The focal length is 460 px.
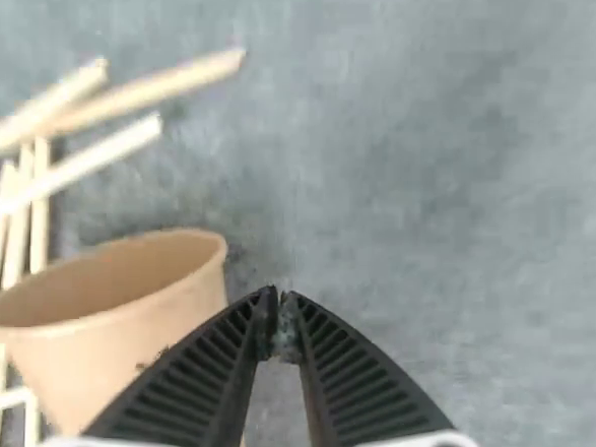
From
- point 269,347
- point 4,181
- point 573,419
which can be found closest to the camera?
point 269,347

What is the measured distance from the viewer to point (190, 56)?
186 mm

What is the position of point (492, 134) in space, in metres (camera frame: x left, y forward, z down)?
(-0.086, 0.201, -0.039)

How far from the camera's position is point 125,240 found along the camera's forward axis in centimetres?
18.5

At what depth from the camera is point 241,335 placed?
0.114 m

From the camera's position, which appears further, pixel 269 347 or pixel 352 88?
pixel 352 88

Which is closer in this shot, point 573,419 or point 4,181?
point 4,181

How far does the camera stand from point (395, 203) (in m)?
0.202

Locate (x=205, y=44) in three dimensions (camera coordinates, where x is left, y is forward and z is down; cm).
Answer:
(3.7, 18.5, -7.1)

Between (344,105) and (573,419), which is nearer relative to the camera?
(344,105)

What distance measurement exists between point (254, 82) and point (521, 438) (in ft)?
0.695

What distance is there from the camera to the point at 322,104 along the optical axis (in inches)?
7.58

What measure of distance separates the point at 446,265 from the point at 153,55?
0.153 metres

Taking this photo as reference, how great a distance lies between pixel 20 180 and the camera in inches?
7.30

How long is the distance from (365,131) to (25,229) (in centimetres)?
14.4

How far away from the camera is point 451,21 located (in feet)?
0.627

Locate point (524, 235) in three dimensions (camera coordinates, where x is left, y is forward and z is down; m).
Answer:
(-0.105, 0.209, 0.005)

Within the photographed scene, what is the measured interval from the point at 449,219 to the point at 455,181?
0.018m

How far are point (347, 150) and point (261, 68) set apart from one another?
4.9cm

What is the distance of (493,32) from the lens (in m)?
0.193

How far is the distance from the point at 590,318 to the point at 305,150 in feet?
0.529

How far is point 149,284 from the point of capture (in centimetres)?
18.7

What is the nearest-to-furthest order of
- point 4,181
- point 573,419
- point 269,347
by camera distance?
point 269,347 < point 4,181 < point 573,419
